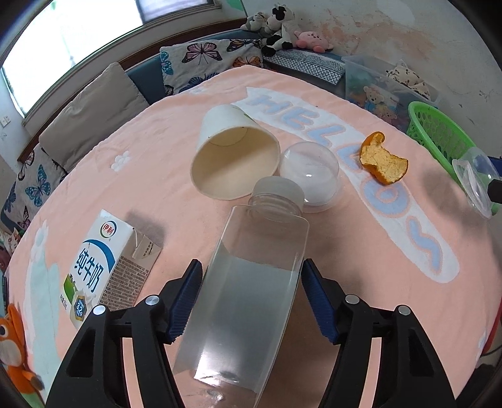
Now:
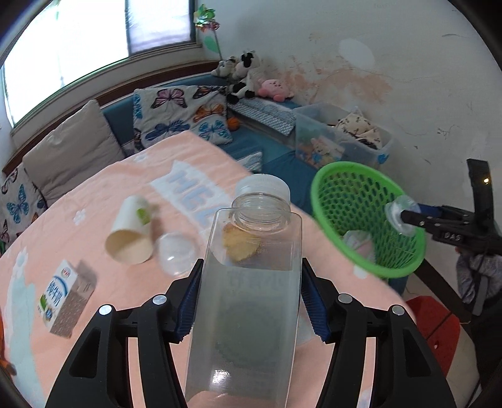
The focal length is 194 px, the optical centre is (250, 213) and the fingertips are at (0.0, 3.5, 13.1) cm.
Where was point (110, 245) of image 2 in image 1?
[198, 169]
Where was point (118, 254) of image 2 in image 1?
[207, 184]
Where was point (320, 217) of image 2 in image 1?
[432, 147]
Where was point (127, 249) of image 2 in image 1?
[229, 173]
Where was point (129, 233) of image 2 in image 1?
[243, 138]
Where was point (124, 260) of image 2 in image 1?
[216, 194]
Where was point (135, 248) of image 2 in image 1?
[247, 166]
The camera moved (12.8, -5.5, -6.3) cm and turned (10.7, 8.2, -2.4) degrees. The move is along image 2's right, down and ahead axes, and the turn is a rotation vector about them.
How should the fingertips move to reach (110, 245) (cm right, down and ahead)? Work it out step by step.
Same point in image 1: (198, 169)
Lens distortion: too large to triangulate
Depth by eye ≈ 20.3 cm
Right of the camera ≈ -18.3 cm
Down from the camera ≈ 4.2 cm
From the fingertips = (right, down, depth) - fingertips = (-18.3, 4.2, 20.3) - (0.0, 3.5, 13.1) = (-18.3, 0.7, 7.2) cm
If I closed now, would that point be between the fingertips? no
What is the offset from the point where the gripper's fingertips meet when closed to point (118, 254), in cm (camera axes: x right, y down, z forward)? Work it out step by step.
Same point in image 1: (207, 184)
Lens distortion: too large to triangulate
Depth by eye ≈ 21.9 cm
Right of the camera ≈ -18.4 cm
Down from the camera ≈ 5.7 cm
From the fingertips = (right, down, depth) - fingertips = (-18.4, 5.7, 21.9) - (0.0, 3.5, 13.1) = (-18.4, 2.2, 8.8) cm
If I closed now, would that point be between the fingertips? no
